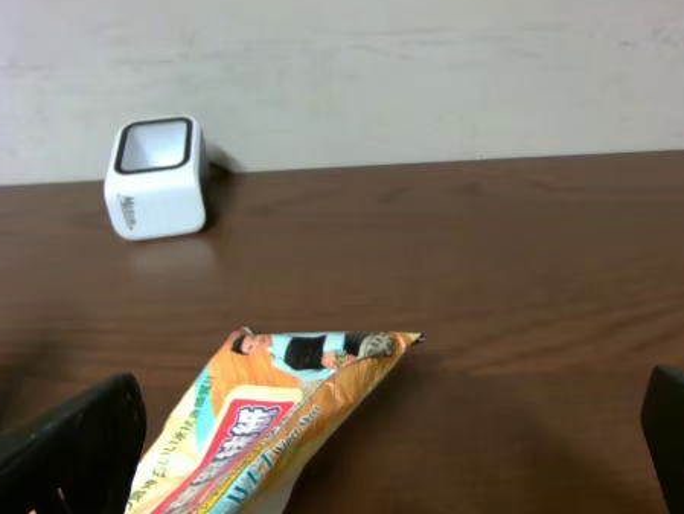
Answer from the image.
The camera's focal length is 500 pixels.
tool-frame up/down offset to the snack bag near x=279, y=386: down: 102 millimetres
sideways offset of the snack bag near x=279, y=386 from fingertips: left: 55 millimetres
